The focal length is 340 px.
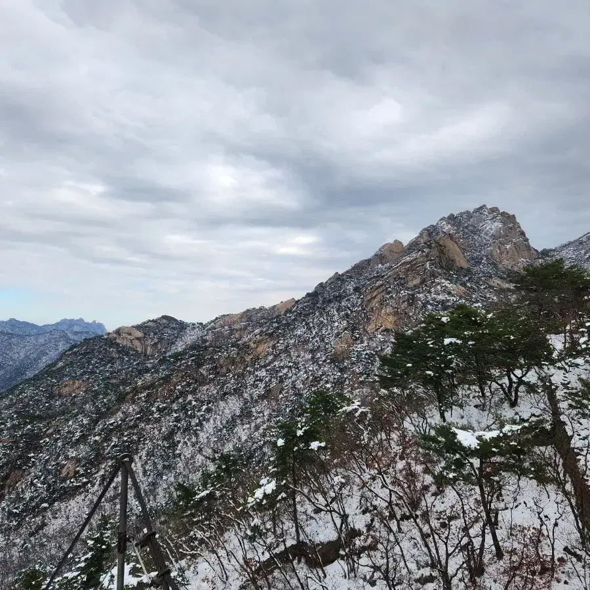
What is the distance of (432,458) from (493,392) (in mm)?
14225

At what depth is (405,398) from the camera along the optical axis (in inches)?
1117

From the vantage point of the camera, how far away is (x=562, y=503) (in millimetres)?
15445

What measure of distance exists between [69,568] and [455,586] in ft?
174

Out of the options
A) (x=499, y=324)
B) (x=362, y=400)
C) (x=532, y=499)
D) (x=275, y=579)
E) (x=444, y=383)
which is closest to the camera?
(x=532, y=499)

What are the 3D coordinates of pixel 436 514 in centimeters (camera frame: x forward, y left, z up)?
(1795, -753, -1163)

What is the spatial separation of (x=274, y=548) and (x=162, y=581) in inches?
671

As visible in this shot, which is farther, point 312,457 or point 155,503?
point 155,503

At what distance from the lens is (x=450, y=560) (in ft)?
50.5

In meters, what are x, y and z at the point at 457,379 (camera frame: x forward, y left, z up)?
(32.12, -15.46, -8.00)

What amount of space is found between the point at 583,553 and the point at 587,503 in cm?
215

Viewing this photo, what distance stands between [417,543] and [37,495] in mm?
98256

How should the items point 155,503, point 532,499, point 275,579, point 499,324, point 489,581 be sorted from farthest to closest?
1. point 155,503
2. point 499,324
3. point 275,579
4. point 532,499
5. point 489,581

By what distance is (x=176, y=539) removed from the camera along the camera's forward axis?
31.6 meters

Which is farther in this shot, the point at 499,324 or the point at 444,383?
the point at 444,383

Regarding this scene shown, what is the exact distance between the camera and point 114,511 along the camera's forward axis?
68375 millimetres

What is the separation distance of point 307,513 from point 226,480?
8903 millimetres

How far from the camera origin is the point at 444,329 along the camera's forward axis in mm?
22250

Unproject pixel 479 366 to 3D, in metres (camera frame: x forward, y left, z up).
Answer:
(23.97, -13.07, -5.08)

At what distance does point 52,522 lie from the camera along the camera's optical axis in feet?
234

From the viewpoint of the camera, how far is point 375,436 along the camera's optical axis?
24.5 meters

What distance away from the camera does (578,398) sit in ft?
56.2

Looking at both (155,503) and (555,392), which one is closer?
(555,392)
